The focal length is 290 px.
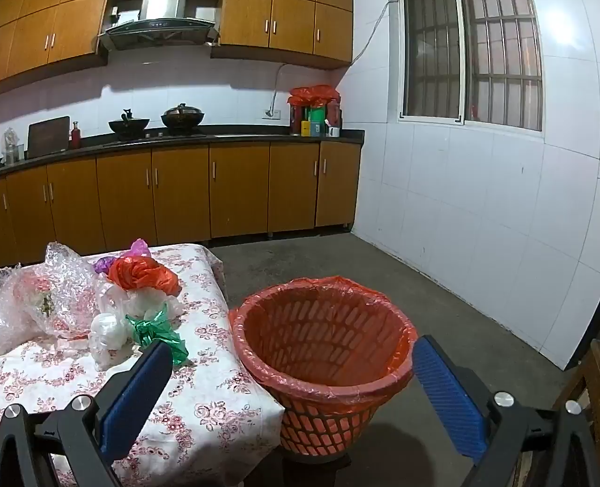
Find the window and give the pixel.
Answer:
(472, 47)

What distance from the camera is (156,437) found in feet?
0.71

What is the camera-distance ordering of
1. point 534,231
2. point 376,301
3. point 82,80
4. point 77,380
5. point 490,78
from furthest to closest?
point 82,80
point 490,78
point 534,231
point 376,301
point 77,380

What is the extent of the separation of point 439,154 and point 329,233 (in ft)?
3.76

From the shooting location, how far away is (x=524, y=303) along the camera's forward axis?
1.07m

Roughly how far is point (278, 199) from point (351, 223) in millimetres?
700

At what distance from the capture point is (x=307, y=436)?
12.85 inches

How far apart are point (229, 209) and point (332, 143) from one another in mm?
892

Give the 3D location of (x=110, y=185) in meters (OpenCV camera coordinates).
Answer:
(-1.183, -0.380, 1.504)

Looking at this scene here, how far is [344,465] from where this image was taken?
1.420ft

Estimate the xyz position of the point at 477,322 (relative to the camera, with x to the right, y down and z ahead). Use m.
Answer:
(0.907, 0.391, 1.234)

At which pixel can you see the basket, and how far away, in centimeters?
[322, 351], 56.1 centimeters

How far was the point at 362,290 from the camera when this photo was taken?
0.52 meters

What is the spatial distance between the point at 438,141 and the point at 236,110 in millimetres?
1586

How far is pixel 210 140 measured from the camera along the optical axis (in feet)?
5.57

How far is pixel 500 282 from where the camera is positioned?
120.5 centimetres

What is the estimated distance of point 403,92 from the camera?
177.3 cm

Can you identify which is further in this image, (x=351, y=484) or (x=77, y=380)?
(x=351, y=484)

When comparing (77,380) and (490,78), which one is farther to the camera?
(490,78)
